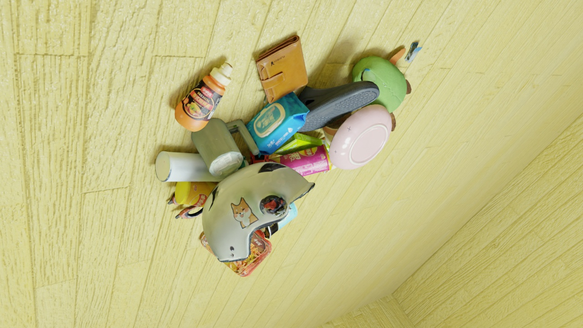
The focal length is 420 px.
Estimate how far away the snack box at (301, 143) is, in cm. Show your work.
Edge pixels: (273, 153), (323, 140)
Real size across the line of sight ≈ 13.8 cm
Apparent size = √((323 - 273)² + (153 - 140)²) = 52 px
Depth = focal length × real size / apparent size = 420 × 13.8 / 52 = 111.5 cm
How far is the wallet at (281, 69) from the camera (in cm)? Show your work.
Edge pixels: (297, 35), (269, 103)
Real size across the line of sight ≈ 15.5 cm
Apparent size = √((297 - 269)² + (103 - 35)²) = 74 px
Depth = focal length × real size / apparent size = 420 × 15.5 / 74 = 88.0 cm
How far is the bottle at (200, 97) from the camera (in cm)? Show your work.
Edge pixels: (232, 68), (178, 123)
Real size across the line of sight ≈ 15.0 cm
Apparent size = √((232 - 178)² + (123 - 68)²) = 77 px
Depth = focal length × real size / apparent size = 420 × 15.0 / 77 = 81.8 cm
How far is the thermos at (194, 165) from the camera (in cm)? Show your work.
Edge pixels: (156, 176), (225, 177)
Real size across the line of sight ≈ 16.0 cm
Apparent size = √((225 - 156)² + (177 - 176)²) = 69 px
Depth = focal length × real size / apparent size = 420 × 16.0 / 69 = 97.4 cm
